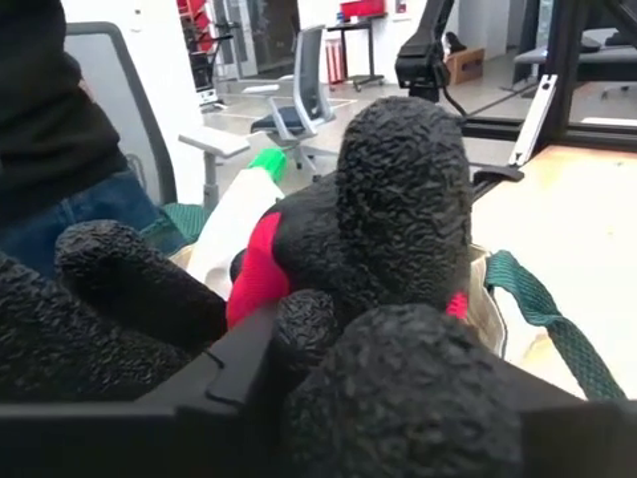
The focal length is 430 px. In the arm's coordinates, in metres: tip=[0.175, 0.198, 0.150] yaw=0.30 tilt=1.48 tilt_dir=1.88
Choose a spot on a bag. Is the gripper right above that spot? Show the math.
Bag: pixel (499, 272)
Going straight down, the gripper lands at: (335, 315)
Gap right in the image ≈ 0.064 m
Gap up in the image ≈ 0.047 m
Image right, in the arm's axes = (cos(yaw), sin(yaw)) = (cos(0.30), sin(0.30)) = (0.955, 0.296)
Image up, in the arm's axes = (-sin(yaw), cos(yaw)) = (-0.296, 0.955)
Move = gap right × image right + gap up × image up = 0.064 × (0.955, 0.296) + 0.047 × (-0.296, 0.955) = (0.047, 0.064) m
New position = tip + move = (0.175, 0.198) + (0.047, 0.064) = (0.222, 0.262) m
Length of the move = √(0.047² + 0.064²) = 0.079 m
Lined up (within 0.02 m)? 0.079 ≥ 0.02, so no
